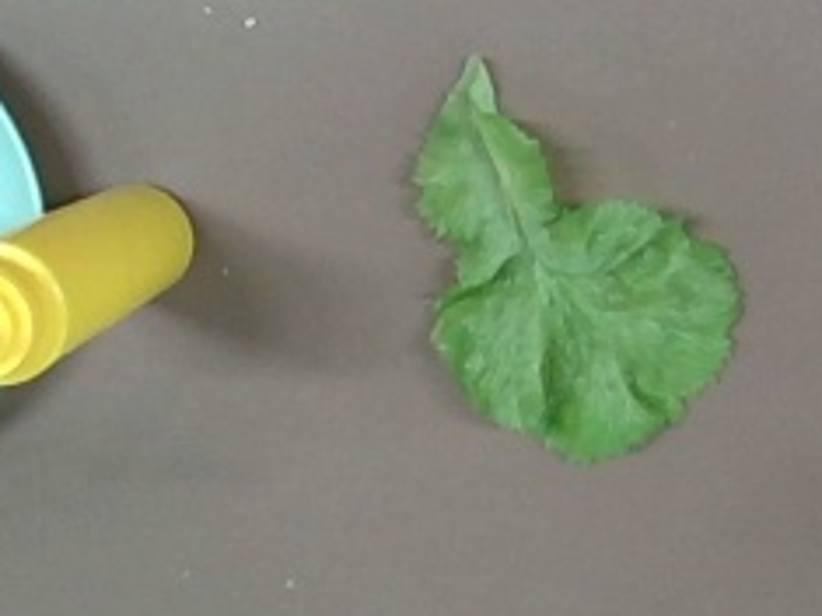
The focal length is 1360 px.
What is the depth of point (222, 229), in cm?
56.5
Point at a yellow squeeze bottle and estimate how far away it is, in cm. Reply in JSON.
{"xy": [12, 302], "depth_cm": 41.6}
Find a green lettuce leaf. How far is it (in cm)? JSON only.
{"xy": [585, 320], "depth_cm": 55.5}
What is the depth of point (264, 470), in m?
0.581
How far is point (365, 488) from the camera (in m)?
0.580
